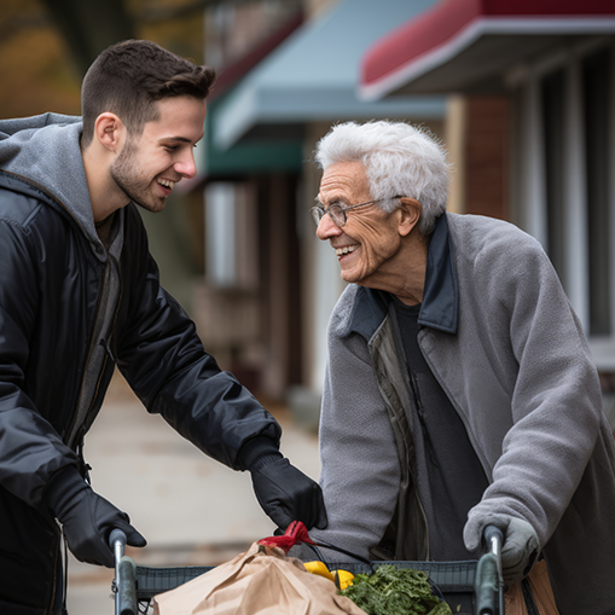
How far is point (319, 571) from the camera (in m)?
5.051
